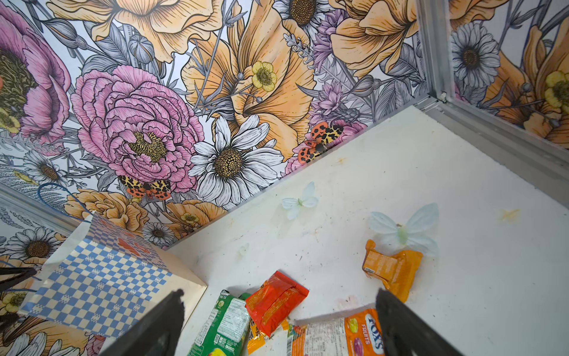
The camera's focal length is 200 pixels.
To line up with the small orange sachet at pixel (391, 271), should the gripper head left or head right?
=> right
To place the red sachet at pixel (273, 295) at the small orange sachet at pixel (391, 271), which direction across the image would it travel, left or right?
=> right
